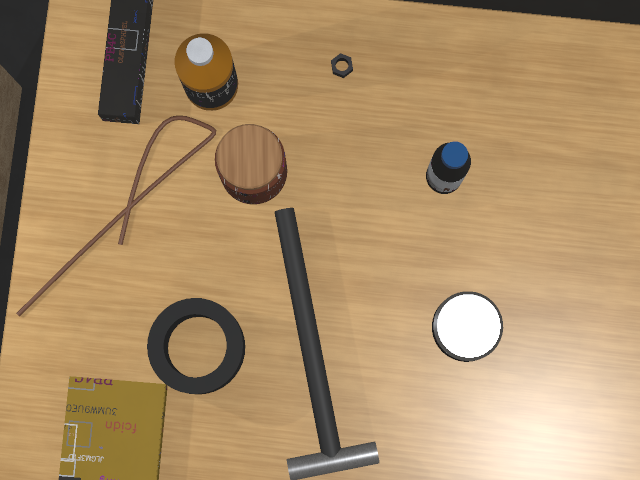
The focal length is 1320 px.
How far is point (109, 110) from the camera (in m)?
1.64
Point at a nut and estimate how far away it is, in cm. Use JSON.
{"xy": [337, 60], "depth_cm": 167.8}
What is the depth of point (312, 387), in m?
1.61
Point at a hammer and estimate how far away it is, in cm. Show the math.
Position in the image: (314, 368)
Edge pixels: (282, 209), (335, 471)
Apparent size = sqrt((335 - 282)^2 + (471 - 209)^2) = 267 px
Real size: about 32.7 cm
Depth = focal length * real size / apparent size = 1320 * 32.7 / 267 = 161.7 cm
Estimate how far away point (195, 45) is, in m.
1.53
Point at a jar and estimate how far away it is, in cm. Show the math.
Position in the image: (251, 164)
Edge pixels: (215, 164), (286, 164)
Apparent size = 286 - 215 = 71 px
Real size: about 8.5 cm
Depth = focal length * real size / apparent size = 1320 * 8.5 / 71 = 158.0 cm
